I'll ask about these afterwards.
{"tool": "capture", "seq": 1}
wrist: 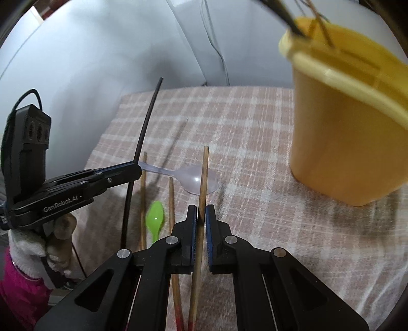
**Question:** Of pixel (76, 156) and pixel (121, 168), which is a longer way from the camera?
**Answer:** pixel (76, 156)

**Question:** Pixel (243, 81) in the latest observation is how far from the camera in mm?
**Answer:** ~393 millimetres

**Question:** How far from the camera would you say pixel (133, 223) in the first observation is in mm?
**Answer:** ~190 millimetres

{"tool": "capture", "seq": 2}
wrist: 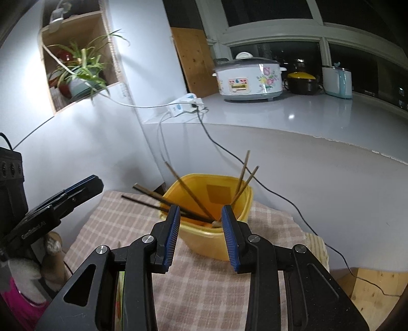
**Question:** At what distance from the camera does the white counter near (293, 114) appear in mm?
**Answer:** ~338 millimetres

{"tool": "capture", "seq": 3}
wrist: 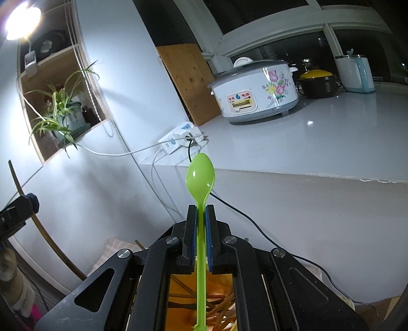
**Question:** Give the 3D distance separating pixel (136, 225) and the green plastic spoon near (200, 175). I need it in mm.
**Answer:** ~540 millimetres

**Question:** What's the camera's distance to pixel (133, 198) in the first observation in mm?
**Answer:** ~210 millimetres

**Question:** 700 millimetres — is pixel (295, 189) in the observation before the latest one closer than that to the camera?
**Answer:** yes

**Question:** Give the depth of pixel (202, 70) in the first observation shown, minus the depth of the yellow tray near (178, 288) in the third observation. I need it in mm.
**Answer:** 291 millimetres

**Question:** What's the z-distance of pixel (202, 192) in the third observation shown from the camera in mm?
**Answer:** ~127 millimetres

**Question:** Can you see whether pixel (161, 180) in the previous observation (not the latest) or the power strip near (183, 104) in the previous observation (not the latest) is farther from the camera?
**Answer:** pixel (161, 180) in the previous observation (not the latest)

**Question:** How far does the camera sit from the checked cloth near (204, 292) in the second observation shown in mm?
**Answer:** ~222 millimetres

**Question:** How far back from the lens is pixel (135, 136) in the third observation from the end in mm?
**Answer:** ~274 millimetres

